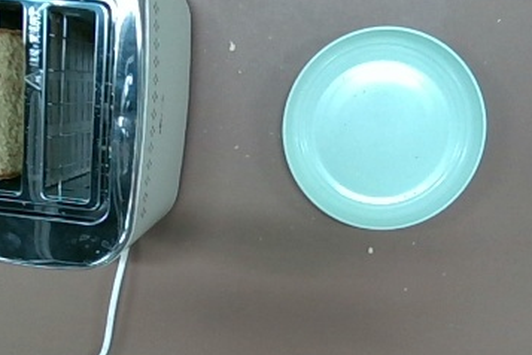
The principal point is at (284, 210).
Query: What are the coordinates, in cm, of the toaster in a camera-centered frame with axes x right, y up, z backward?
Result: -12.7, 13.2, -40.1
